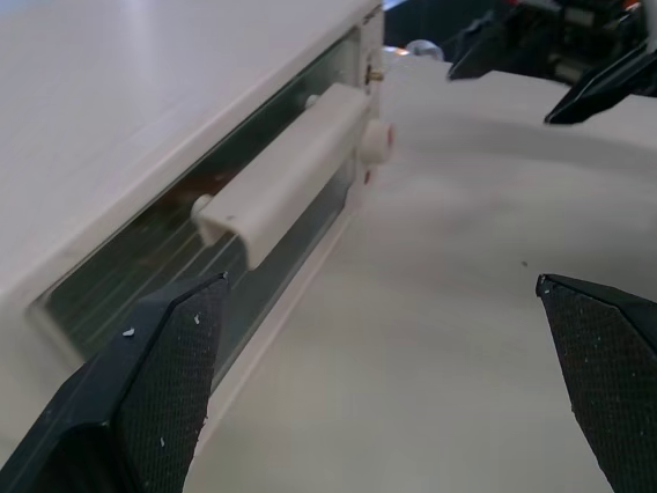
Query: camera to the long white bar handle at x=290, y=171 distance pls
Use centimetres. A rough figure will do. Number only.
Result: 22
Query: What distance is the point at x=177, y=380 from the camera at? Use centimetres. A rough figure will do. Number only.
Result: 8
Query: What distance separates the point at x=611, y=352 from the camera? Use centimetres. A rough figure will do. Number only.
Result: 8
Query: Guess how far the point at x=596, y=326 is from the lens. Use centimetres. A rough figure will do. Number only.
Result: 8
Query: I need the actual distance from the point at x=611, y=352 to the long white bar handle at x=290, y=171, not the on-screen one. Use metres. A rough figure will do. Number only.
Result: 0.17
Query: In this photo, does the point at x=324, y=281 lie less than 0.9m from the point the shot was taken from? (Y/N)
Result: Y.
